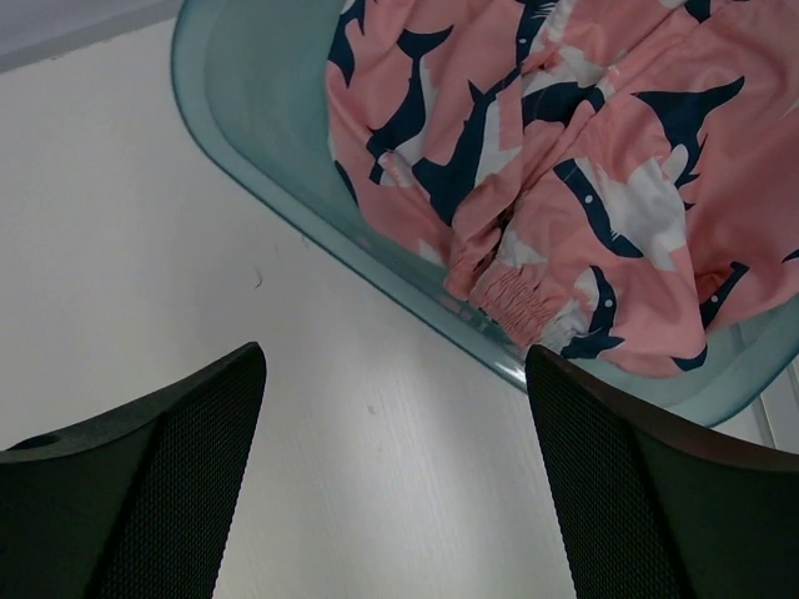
lateral correction for the teal tub near (239, 137) - Left.
the salmon pink shorts near (562, 162) horizontal side vs hand - Right.
the salmon pink shorts near (562, 162) forward distance from tips along the tool axis - 5.4 in.
tool tip to the teal tub near (239, 137) along axis - 6.4 in.
